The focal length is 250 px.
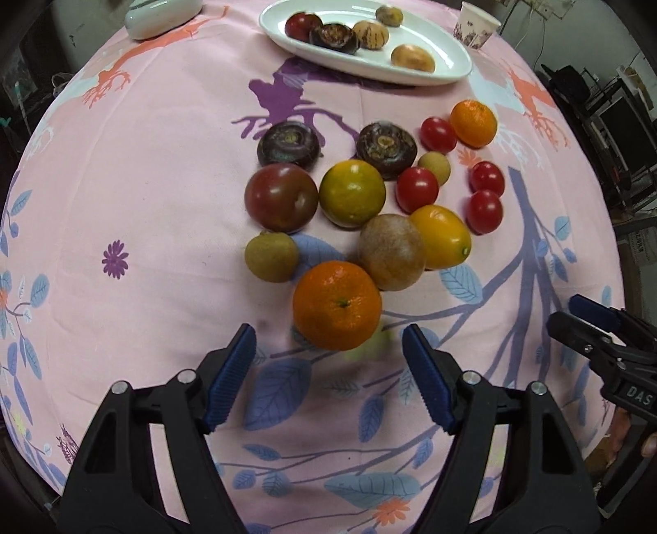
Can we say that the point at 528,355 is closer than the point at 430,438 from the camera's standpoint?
No

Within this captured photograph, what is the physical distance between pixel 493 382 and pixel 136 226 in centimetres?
27.8

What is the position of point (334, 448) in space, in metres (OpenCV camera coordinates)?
(0.003, 0.109, 0.117)

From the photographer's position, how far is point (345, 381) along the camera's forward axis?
0.131m

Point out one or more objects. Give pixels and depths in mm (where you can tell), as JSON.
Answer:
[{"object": "white oval plate", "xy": [447, 61], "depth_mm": 219}, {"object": "green-yellow tomato", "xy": [352, 192], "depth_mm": 128}, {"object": "orange mandarin", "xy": [337, 305], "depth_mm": 112}, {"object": "brown round fruit", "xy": [391, 252], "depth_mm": 118}, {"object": "paper cup", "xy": [474, 26]}, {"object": "white lidded dish", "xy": [158, 18]}]

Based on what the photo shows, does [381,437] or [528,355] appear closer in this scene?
[381,437]

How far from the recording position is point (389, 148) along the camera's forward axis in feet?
0.500

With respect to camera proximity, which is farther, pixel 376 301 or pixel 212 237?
pixel 212 237

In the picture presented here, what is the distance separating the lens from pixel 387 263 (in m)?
0.120

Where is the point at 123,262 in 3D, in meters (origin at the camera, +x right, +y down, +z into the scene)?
(-0.140, 0.001, 0.130)

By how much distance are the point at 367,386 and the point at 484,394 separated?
0.081m

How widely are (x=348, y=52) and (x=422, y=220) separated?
0.164m

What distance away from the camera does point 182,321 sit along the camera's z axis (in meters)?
0.128

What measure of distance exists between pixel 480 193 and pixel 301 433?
195 millimetres

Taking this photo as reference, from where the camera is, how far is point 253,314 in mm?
136

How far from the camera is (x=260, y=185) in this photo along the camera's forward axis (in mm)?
122

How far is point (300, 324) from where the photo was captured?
11.8 centimetres

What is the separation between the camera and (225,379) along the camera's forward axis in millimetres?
77
